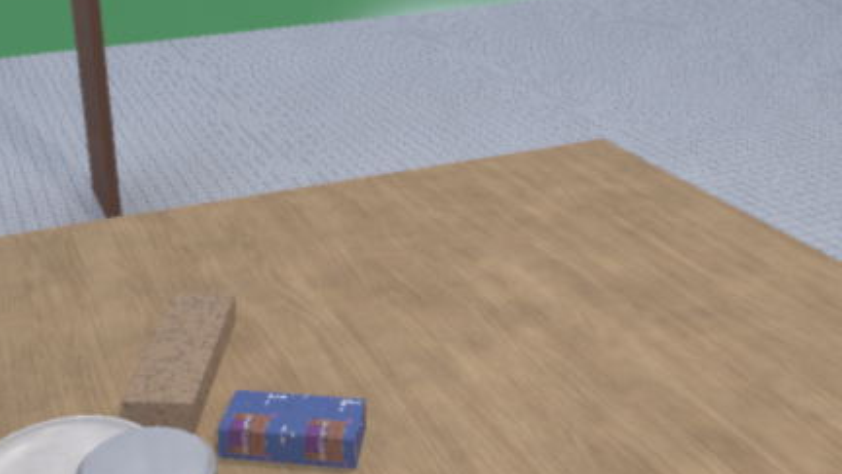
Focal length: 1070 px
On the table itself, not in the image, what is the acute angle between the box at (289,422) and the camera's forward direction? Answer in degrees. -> 85
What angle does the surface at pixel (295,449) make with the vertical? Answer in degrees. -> 0
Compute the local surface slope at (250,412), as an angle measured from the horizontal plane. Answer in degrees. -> 0
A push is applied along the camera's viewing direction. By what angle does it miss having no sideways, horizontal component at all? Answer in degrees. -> 66
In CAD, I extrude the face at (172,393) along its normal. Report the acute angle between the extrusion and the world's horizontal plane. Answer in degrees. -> 88
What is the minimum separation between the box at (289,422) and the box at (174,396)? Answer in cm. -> 2.5
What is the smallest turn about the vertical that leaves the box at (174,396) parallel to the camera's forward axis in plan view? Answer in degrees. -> 1
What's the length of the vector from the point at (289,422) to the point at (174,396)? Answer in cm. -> 9.1
